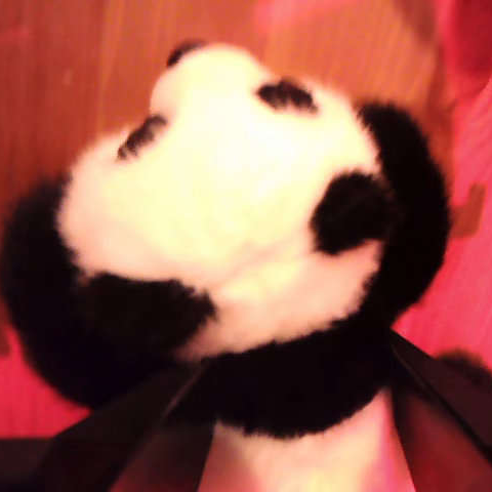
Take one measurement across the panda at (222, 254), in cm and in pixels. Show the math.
Physical span ≈ 9.0 cm
Edges: (196, 420), (254, 58)
Span in pixels = √((254 - 196)² + (420 - 58)²) = 367 px
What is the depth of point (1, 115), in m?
0.119
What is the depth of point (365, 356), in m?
0.111
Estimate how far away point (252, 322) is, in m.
0.099
